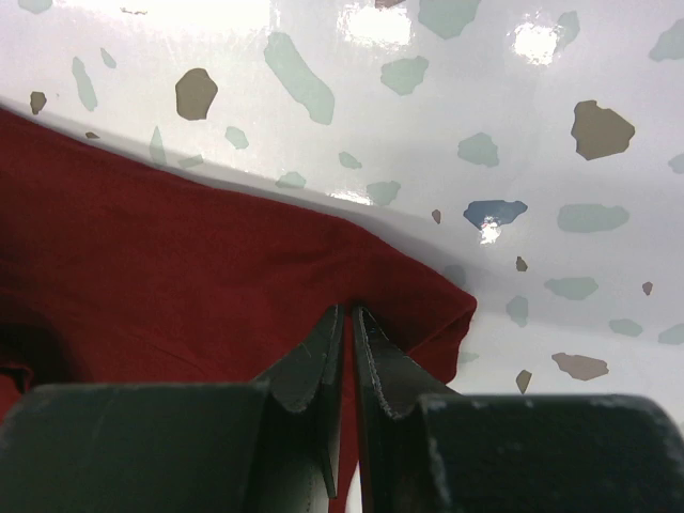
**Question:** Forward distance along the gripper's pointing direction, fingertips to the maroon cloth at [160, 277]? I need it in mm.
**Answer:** Around 29 mm to go.

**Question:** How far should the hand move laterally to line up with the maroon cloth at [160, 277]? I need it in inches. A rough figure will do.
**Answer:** Just about 3 in to the left.

